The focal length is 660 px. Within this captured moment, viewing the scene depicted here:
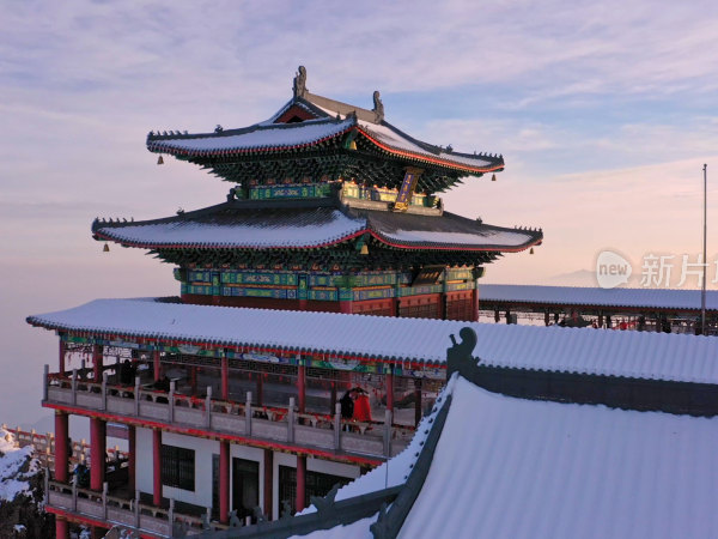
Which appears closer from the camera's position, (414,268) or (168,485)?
(168,485)

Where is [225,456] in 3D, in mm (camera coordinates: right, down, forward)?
(-4002, 5625, 19957)

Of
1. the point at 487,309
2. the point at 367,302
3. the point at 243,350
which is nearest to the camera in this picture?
the point at 243,350

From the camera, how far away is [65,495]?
74.5ft

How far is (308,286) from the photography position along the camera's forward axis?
984 inches

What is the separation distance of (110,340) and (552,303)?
21.6 m

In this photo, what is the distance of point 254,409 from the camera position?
19013 mm

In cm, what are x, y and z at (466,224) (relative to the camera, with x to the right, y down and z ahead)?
(548, -230, 3354)

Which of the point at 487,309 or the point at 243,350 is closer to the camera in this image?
the point at 243,350

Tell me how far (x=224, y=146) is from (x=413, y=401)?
43.0 feet

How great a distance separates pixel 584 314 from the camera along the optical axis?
111ft

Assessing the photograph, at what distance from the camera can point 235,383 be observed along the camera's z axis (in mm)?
25314

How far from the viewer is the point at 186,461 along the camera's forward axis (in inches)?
879

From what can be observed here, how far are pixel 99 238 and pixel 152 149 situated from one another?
185 inches

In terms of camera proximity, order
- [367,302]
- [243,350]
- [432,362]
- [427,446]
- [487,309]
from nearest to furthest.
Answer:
[427,446] → [432,362] → [243,350] → [367,302] → [487,309]

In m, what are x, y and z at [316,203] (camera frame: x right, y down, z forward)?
(-1.73, -2.72, 27.02)

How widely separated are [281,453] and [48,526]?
13.5 m

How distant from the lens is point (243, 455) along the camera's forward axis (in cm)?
2098

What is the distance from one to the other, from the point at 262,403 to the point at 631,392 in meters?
15.3

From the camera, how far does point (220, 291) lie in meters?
27.2

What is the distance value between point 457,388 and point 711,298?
26.0 metres

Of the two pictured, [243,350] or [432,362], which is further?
[243,350]

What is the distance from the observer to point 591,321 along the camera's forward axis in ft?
113
